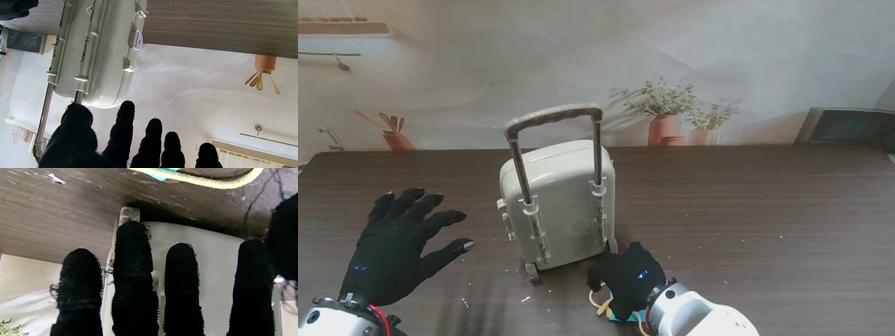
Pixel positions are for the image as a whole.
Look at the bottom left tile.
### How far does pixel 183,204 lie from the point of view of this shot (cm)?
about 20.2 cm

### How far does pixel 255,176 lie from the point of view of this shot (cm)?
about 15.5 cm

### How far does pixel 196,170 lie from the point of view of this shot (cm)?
about 15.3 cm

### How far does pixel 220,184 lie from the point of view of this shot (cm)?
about 16.2 cm

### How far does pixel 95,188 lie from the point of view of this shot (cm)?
about 19.1 cm

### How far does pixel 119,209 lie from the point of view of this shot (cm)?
about 22.5 cm

